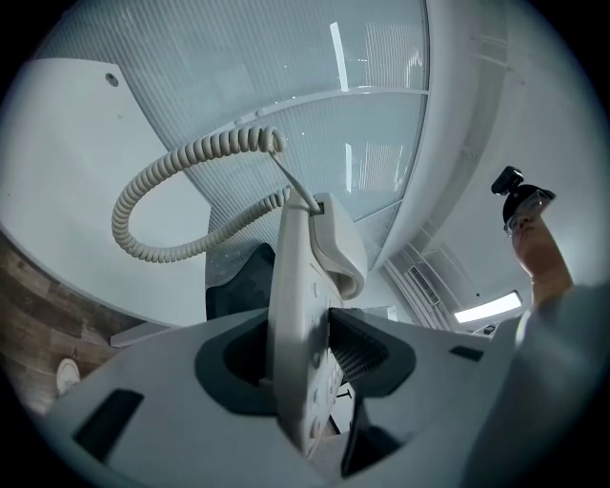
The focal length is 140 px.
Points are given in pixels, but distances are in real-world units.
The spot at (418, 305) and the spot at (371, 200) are 237.5 cm apart.
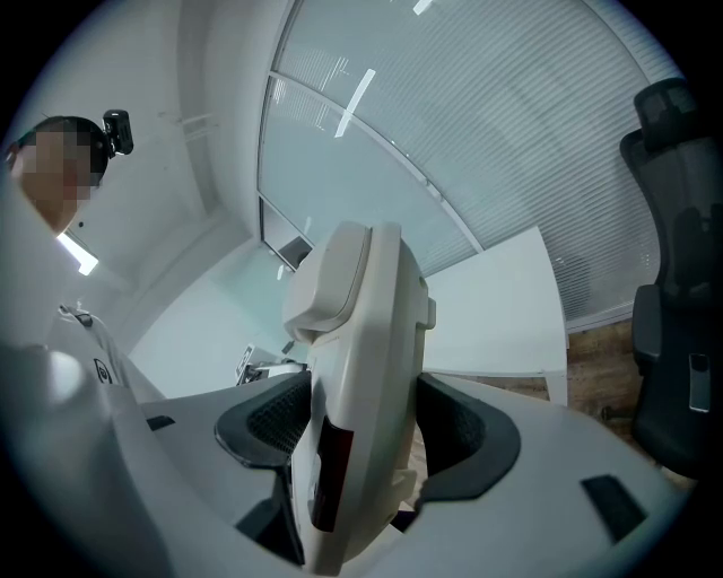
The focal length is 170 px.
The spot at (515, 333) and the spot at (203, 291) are 259.2 cm apart.
